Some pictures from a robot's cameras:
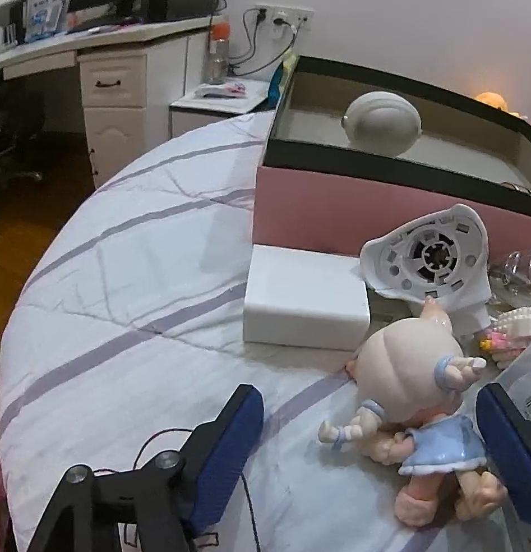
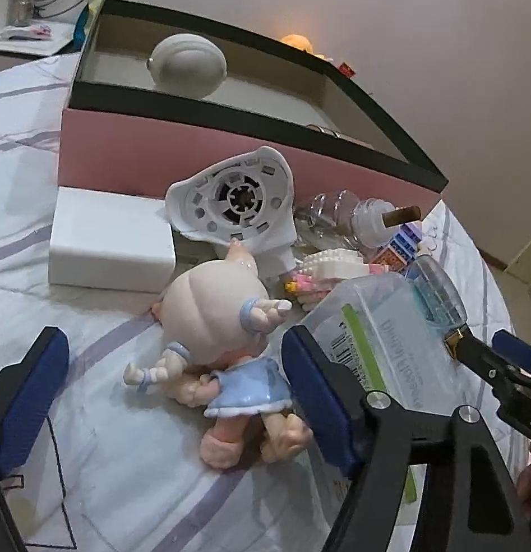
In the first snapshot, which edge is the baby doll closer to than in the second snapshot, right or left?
Right

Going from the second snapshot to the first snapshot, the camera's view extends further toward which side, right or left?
Left

